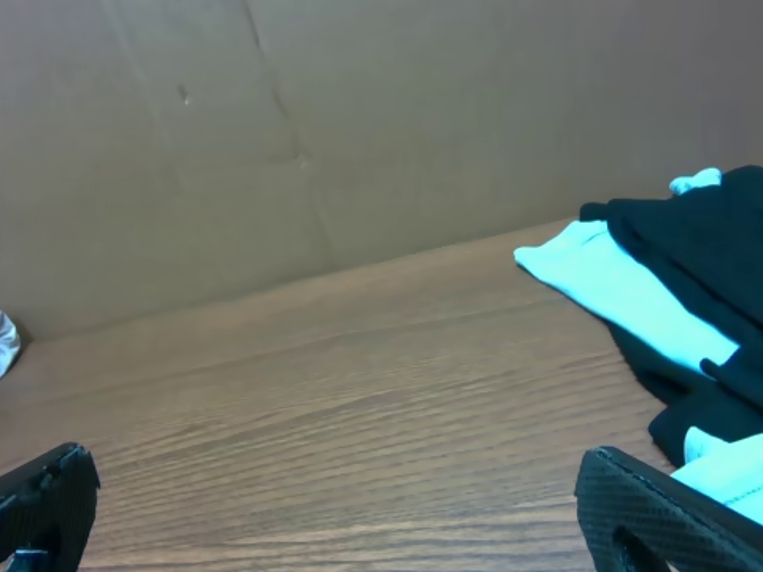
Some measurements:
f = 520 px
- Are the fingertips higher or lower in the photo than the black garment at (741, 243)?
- Lower.
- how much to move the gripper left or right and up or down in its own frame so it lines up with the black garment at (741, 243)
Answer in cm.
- 31.8 cm to the right, 6.7 cm down.
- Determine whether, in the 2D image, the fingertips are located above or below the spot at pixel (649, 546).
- Above.
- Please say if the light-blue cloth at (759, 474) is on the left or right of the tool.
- Right.
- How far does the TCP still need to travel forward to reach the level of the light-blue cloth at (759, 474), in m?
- Approx. 0.107 m.
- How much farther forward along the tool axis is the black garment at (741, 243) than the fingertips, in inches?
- Approx. 12.2 in.
